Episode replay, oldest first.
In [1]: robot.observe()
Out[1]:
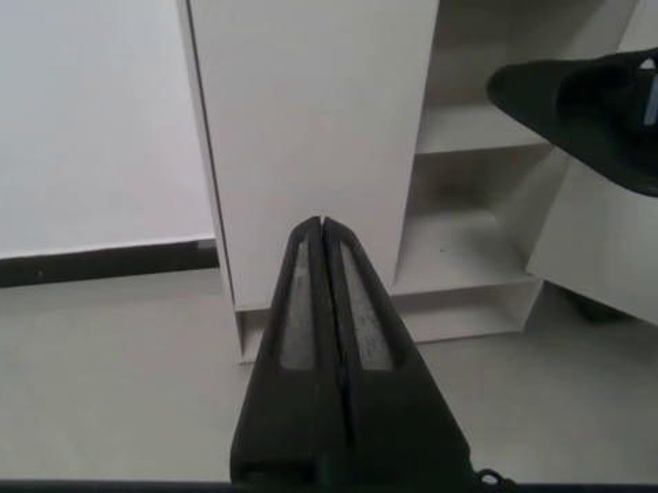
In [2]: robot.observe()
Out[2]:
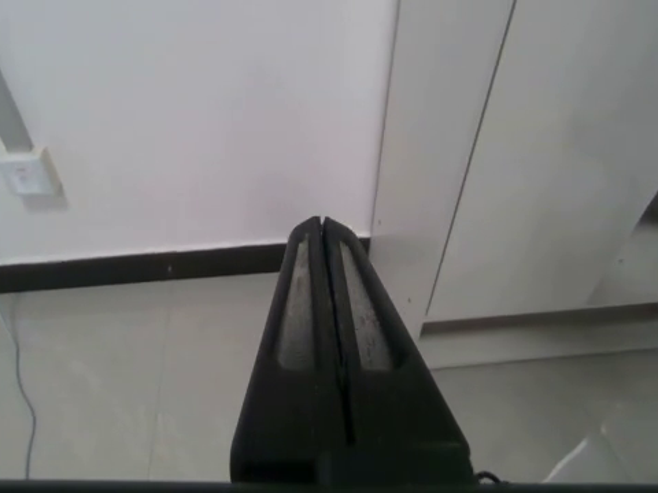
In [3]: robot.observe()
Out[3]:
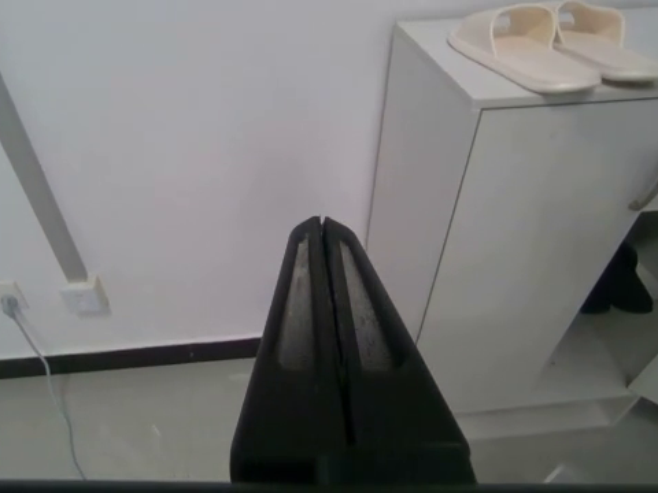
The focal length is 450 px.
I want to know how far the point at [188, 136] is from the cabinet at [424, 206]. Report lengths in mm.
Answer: 329
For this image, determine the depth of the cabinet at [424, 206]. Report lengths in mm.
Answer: 523
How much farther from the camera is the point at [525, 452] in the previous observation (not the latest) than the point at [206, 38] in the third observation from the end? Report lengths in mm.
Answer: 228
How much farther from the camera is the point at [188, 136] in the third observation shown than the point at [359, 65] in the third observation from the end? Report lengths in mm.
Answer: 191
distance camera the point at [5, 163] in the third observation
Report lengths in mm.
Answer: 563
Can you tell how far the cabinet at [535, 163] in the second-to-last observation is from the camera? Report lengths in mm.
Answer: 445
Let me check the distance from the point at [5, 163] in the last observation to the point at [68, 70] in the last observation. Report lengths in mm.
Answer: 165
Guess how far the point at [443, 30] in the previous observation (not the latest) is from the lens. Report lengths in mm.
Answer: 437
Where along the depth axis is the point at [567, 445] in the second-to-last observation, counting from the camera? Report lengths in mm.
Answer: 606
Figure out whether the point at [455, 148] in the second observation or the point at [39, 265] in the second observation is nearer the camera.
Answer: point at [455, 148] in the second observation
